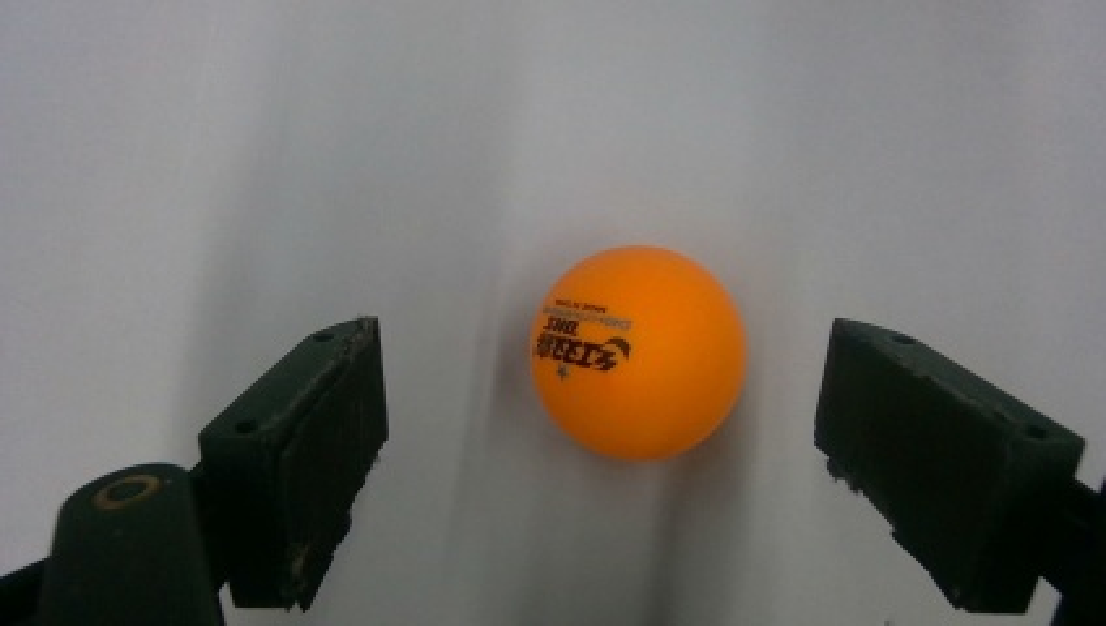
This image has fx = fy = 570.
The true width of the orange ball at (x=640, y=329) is 1.5 inches.
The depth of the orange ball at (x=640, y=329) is 3.6 inches.
